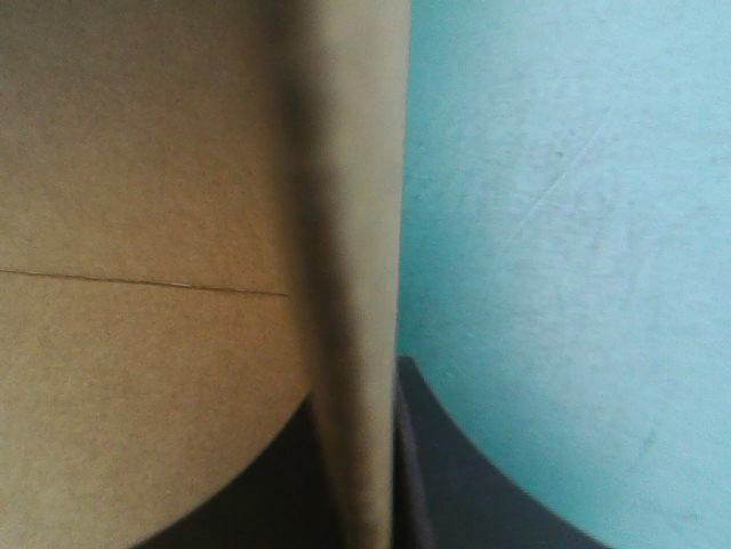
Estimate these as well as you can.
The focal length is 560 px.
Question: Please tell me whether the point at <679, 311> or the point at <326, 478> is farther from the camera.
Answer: point at <679, 311>

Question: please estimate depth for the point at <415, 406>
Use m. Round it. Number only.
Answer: 0.10

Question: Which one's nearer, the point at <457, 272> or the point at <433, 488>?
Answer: point at <433, 488>

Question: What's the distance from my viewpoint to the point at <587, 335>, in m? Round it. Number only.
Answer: 0.20

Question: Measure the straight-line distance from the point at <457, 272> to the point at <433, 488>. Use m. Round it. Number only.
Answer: 0.14

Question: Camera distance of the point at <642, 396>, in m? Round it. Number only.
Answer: 0.19

